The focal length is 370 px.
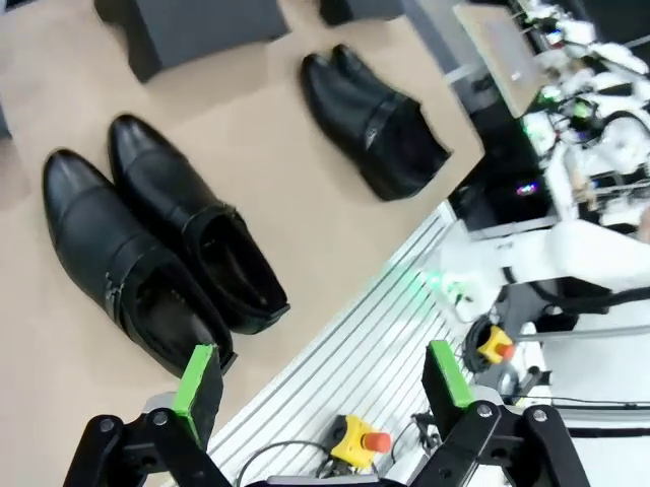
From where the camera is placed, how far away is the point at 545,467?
7.6 cm

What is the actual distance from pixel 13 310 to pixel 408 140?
1.812ft

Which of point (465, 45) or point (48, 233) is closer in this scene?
point (48, 233)

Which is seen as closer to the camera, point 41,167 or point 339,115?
point 41,167

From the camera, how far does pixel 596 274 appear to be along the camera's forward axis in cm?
56.2

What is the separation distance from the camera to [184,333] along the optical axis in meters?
0.296

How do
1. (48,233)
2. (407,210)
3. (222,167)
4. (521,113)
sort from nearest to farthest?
(48,233) → (222,167) → (407,210) → (521,113)

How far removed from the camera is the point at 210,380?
130 millimetres

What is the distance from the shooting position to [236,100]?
459mm

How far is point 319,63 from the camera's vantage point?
513 millimetres

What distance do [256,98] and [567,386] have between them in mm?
2159

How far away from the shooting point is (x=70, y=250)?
10.97 inches

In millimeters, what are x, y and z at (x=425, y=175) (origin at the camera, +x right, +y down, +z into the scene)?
(151, -111, 531)

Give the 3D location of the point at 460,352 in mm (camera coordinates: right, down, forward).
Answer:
(347, 264, 872)

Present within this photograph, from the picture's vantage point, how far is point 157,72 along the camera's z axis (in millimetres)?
350

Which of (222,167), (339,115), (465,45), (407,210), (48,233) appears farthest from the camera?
(465,45)

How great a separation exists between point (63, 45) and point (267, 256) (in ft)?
1.254

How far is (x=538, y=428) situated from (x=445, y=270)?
779 mm

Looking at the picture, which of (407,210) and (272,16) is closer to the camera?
(272,16)

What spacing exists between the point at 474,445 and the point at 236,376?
14.02 inches

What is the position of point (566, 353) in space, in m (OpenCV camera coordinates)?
(1.464, 0.633, 1.834)

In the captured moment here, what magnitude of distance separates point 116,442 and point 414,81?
0.820 metres

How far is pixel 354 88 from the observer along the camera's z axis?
52.0 cm
